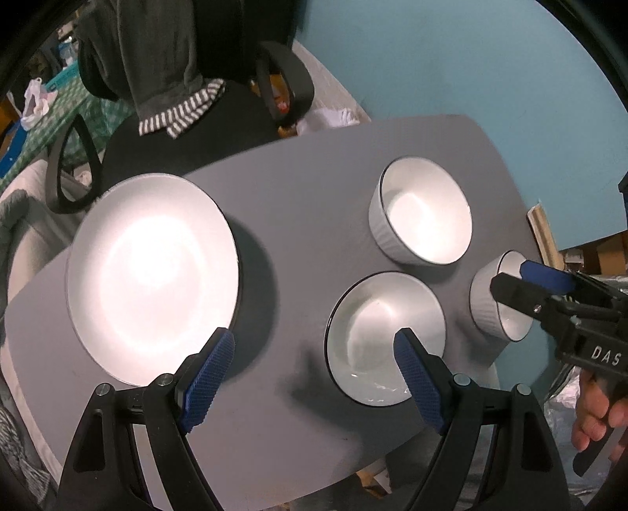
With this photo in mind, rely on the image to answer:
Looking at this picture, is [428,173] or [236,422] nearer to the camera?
[236,422]

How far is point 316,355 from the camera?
0.703 ft

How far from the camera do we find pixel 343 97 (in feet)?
2.201

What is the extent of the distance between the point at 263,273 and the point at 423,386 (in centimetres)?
17.2

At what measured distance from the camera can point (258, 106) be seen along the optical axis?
1.623 ft

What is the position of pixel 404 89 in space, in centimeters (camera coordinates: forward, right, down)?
(45.0, 22.6, -43.6)

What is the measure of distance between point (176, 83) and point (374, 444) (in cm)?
82.4

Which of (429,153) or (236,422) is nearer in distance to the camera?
(236,422)

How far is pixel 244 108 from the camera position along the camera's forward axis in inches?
19.21

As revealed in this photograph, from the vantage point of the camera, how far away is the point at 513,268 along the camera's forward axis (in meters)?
0.235

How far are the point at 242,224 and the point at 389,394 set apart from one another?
20.1cm

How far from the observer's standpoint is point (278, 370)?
20.5cm

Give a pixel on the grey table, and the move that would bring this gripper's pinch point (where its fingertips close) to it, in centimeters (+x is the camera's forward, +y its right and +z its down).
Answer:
(294, 189), offset (10.8, -1.9, -11.3)

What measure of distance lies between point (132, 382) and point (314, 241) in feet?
0.688

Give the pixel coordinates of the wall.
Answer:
[471,71]

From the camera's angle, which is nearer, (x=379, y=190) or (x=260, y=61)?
(x=379, y=190)

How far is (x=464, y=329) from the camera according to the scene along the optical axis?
0.248m

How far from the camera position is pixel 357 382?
0.188 metres

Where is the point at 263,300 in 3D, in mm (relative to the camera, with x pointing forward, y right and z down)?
(214, -45, 32)
